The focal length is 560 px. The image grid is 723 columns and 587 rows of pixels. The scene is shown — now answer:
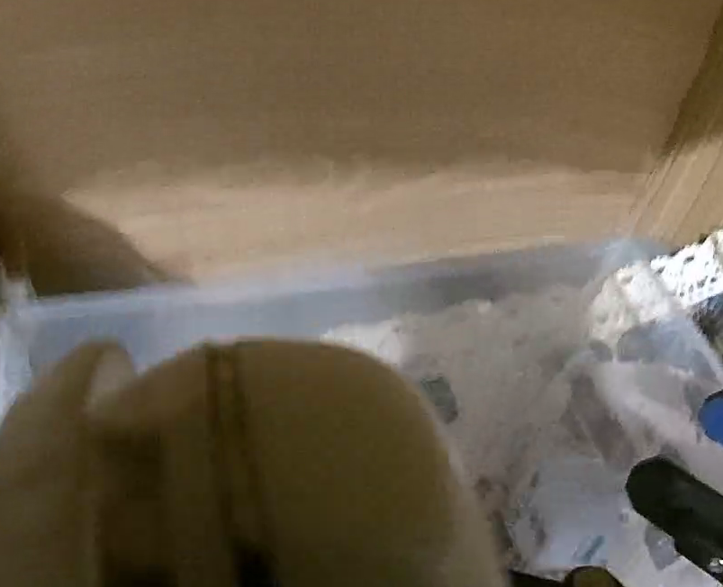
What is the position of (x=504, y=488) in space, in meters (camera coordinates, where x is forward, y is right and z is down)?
(0.222, 0.063, 0.082)

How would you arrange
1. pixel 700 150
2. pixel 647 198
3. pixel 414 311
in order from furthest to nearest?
pixel 647 198
pixel 700 150
pixel 414 311

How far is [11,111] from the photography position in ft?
0.578

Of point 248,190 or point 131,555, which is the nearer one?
point 131,555

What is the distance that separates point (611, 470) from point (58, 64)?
29.8cm

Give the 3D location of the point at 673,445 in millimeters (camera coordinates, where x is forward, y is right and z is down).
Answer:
(254, 169, 79)

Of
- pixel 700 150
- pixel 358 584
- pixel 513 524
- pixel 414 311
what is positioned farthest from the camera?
pixel 700 150

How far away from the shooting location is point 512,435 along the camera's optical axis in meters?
0.242

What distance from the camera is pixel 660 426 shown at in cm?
26.2

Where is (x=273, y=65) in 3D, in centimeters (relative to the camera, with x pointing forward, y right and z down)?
(21.5, -3.5, -9.6)

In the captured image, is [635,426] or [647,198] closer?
[635,426]

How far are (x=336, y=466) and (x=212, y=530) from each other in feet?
0.058

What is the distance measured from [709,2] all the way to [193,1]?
1.059 feet

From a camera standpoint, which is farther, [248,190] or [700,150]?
[700,150]

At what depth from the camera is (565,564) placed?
0.199m

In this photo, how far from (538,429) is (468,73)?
6.88 inches

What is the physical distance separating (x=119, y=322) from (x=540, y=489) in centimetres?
18.5

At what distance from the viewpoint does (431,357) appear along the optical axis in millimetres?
257

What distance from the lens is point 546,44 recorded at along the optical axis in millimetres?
262

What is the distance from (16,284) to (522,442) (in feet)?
0.731

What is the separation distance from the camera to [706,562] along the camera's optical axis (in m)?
0.108

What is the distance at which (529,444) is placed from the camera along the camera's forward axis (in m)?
0.240

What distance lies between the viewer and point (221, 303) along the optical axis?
17.3 cm
